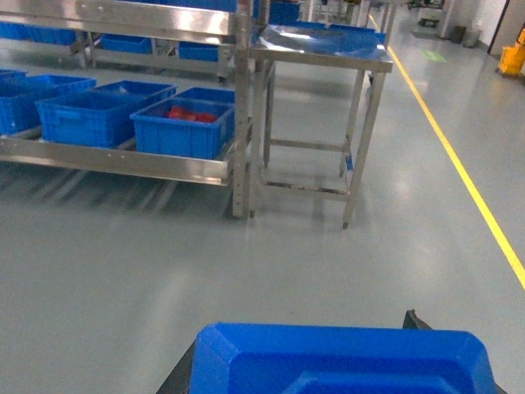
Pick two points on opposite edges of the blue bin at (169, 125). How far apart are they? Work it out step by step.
Actual size: about 39.5 cm
Endpoints: (135, 122), (228, 132)
Size in the image = sqrt((228 - 135)^2 + (132 - 122)^2) = 94 px
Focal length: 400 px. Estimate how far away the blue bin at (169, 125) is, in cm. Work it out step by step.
Distance = focal length * actual size / size in the image = 400 * 39.5 / 94 = 168.1 cm
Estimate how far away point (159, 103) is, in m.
1.865
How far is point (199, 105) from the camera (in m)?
1.999
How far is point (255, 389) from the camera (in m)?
0.062
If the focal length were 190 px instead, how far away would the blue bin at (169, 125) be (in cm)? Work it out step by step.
Distance = focal length * actual size / size in the image = 190 * 39.5 / 94 = 79.8 cm
